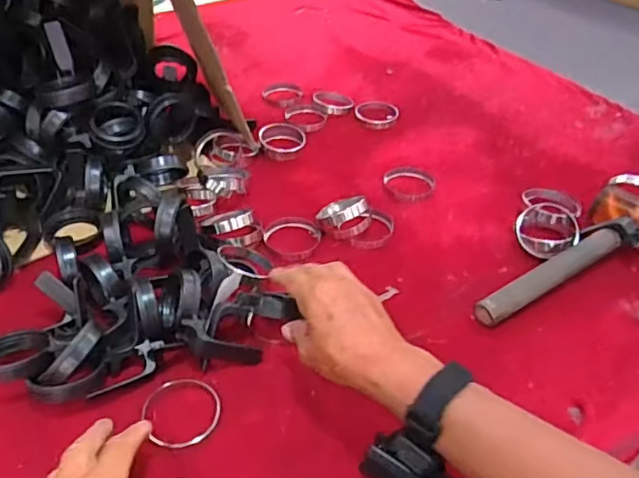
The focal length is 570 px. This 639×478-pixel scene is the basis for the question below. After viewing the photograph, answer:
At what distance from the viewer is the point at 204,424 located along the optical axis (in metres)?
0.518

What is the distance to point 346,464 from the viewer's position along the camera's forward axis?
1.603 ft

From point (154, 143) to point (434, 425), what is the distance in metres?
0.524

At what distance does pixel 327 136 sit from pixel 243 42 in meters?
0.350

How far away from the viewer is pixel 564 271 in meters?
0.600

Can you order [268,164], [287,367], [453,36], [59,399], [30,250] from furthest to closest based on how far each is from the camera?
[453,36] > [268,164] > [30,250] > [287,367] > [59,399]

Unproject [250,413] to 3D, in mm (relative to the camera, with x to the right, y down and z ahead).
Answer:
(-64, 161, 528)

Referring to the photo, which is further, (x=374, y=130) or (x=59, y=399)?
(x=374, y=130)

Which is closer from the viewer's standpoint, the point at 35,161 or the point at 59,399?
the point at 59,399

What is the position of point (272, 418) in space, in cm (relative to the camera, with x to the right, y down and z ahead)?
(-4.3, 16.5, 52.4)

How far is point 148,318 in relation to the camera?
0.541 m

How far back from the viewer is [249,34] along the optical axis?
1.114 metres

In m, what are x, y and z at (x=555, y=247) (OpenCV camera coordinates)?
(0.270, 0.009, 0.669)

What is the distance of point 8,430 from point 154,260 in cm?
23.4

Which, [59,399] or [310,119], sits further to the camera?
[310,119]

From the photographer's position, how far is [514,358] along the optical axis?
57.6 cm

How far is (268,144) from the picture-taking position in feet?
2.693

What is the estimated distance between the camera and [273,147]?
82.0 centimetres

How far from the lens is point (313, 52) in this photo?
105.4 cm

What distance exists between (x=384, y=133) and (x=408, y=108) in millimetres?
71

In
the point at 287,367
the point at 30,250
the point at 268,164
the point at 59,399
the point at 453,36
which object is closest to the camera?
the point at 59,399

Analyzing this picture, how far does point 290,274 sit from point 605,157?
540 millimetres

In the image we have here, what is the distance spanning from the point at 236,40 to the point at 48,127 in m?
0.530
